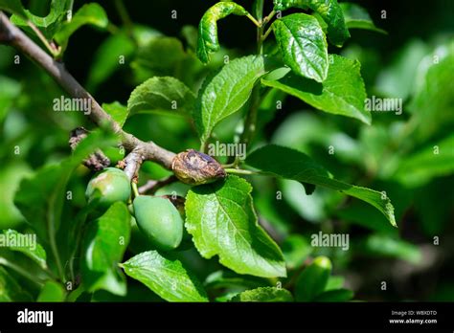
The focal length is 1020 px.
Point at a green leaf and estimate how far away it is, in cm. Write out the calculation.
Pixel: (313, 175)
Opposite edges: (252, 152), (392, 208)
Size in pixels = √((392 − 252)² + (208 − 152)²) = 151 px
Real size ≈ 6.7 cm
Depth = focal length × real size ÷ size in pixels = 1020 × 6.7 ÷ 151 = 45.3 cm
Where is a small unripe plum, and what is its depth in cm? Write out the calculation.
Pixel: (159, 221)
Opposite edges: (140, 195), (177, 246)
Size in pixels = √((177 − 140)² + (246 − 195)²) = 63 px
Real size ≈ 2.6 cm
Depth = focal length × real size ÷ size in pixels = 1020 × 2.6 ÷ 63 = 42.1 cm
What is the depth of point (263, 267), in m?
0.42
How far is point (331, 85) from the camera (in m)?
0.43
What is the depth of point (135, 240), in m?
0.47
